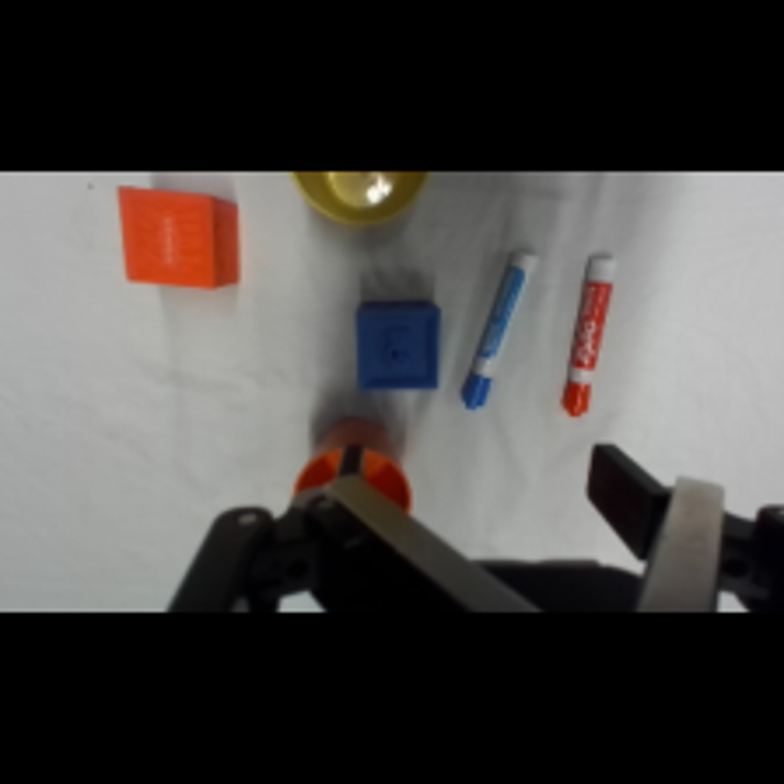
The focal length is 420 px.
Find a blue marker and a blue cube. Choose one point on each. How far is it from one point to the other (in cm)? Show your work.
Blue marker: pixel (519, 267), depth: about 31.8 cm
Blue cube: pixel (397, 341), depth: about 29.5 cm
Difference across the image: about 10.9 cm
Depth difference = 31.8 - 29.5 = 2.3 cm
Distance = sqrt(difference across the image^2 + depth difference^2) = sqrt(10.9^2 + 2.3^2) = 11.1 cm
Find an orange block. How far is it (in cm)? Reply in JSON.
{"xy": [169, 239], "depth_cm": 26.8}
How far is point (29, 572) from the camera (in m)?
0.39
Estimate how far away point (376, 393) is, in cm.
35.6
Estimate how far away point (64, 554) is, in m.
0.39
